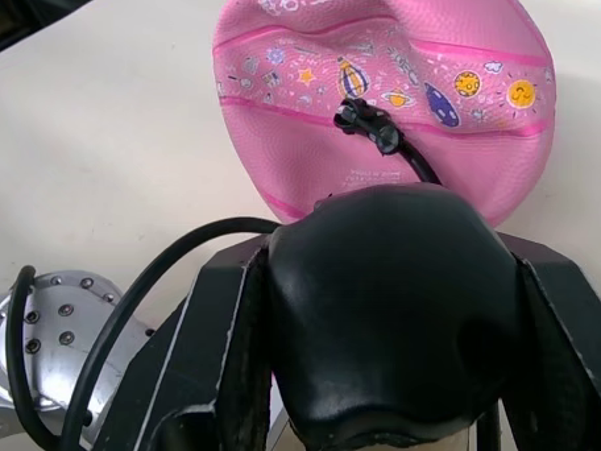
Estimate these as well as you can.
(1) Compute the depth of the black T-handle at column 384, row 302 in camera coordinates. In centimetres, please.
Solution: 7.0
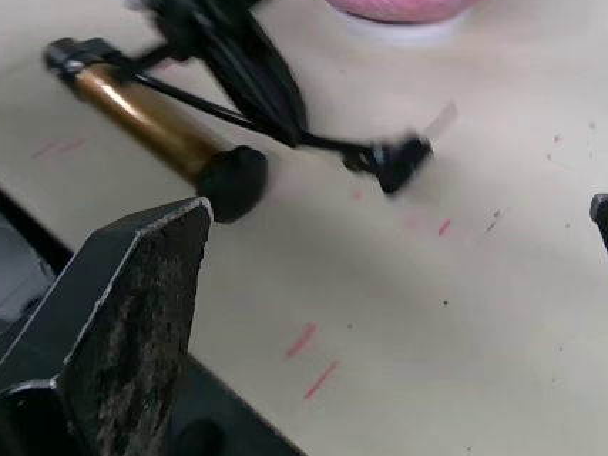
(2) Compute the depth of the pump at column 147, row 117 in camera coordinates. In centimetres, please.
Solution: 33.3
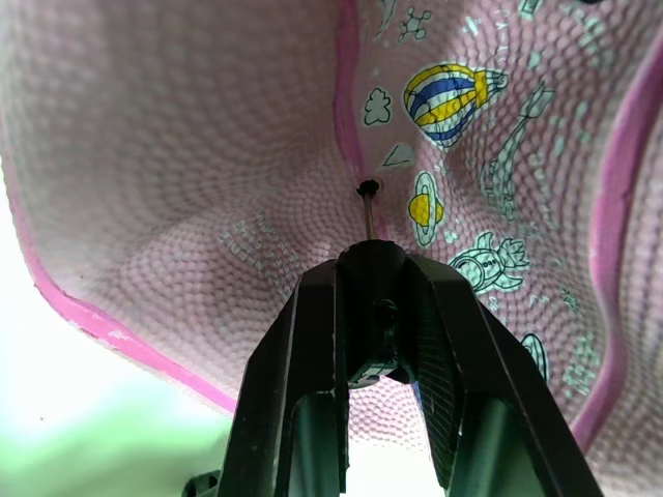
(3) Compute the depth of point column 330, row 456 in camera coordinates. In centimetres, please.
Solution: 6.4
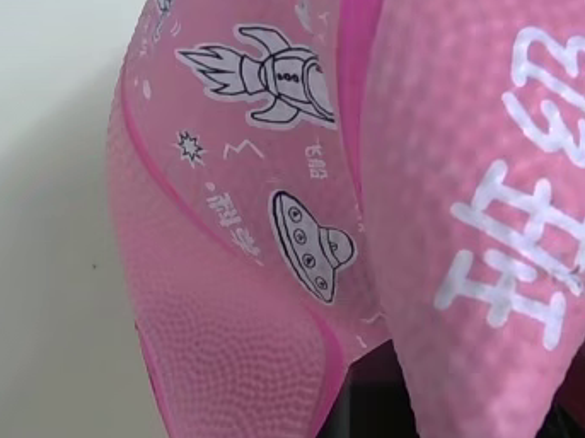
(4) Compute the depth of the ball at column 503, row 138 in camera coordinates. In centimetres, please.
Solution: 5.8
